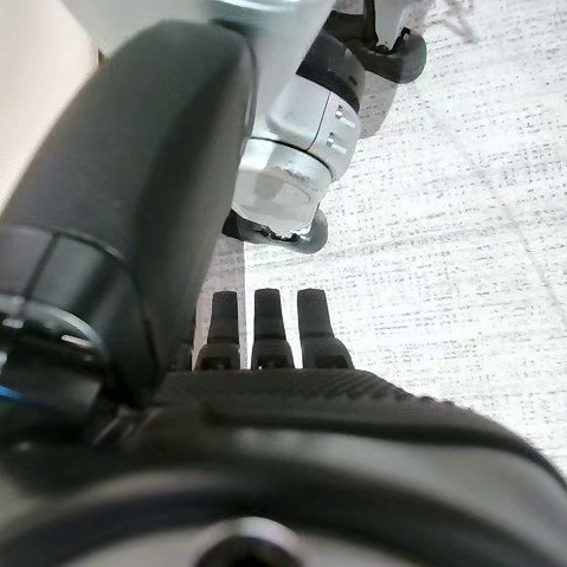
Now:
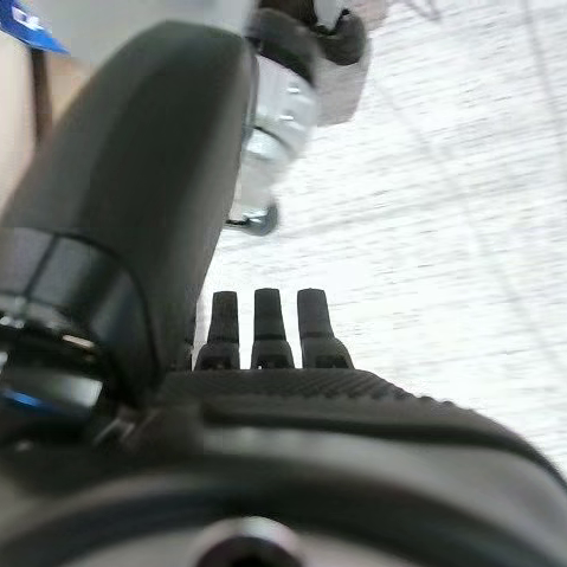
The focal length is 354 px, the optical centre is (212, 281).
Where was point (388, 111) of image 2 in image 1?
[446, 134]
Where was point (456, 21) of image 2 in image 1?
[517, 46]
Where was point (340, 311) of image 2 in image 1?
[387, 336]
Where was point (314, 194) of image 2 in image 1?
[364, 214]
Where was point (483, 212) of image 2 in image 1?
[545, 240]
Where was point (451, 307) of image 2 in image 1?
[508, 338]
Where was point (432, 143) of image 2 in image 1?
[492, 167]
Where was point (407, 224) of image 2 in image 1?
[463, 249]
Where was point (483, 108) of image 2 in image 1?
[547, 133]
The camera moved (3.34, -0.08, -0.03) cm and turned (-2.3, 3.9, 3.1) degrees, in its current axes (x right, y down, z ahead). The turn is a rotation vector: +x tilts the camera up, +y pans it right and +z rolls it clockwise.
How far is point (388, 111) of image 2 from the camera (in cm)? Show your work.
Match in image 1: (446, 134)
Lens distortion: small
Corrected for the turn = (446, 134) rotated by (2.3, -3.9, -3.1) degrees = (408, 112)
Disparity in x = 408 - 388 = 20 px
Pixels from centre = 408 - 212 = 196 px
Depth = (focal length * move right - pixels from centre * move ahead) / disparity = (354 * 3.34 - 196 * (-0.03)) / 20 = (1182.36 - (-5.88)) / 20 = 1188.24 / 20 = 59.4 cm
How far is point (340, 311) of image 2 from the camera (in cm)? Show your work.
Match in image 1: (387, 336)
Lens distortion: small
Corrected for the turn = (387, 336) rotated by (2.3, -3.9, -3.1) degrees = (359, 312)
Disparity in x = 359 - 340 = 19 px
Pixels from centre = 359 - 212 = 147 px
Depth = (focal length * move right - pixels from centre * move ahead) / disparity = (354 * 3.34 - 147 * (-0.03)) / 19 = (1182.36 - (-4.41)) / 19 = 1186.77 / 19 = 62.5 cm
